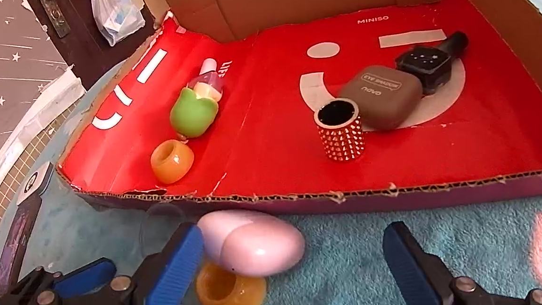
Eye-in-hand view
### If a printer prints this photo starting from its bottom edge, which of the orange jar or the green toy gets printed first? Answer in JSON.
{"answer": "the orange jar"}

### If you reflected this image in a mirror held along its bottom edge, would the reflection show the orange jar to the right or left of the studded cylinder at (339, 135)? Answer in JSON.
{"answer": "left"}

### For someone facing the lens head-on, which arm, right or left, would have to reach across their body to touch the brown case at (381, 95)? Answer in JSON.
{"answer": "right"}

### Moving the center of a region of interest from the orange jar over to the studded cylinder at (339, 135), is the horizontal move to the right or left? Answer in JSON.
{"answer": "right"}

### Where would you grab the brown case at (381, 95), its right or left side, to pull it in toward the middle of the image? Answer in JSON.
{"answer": "left"}

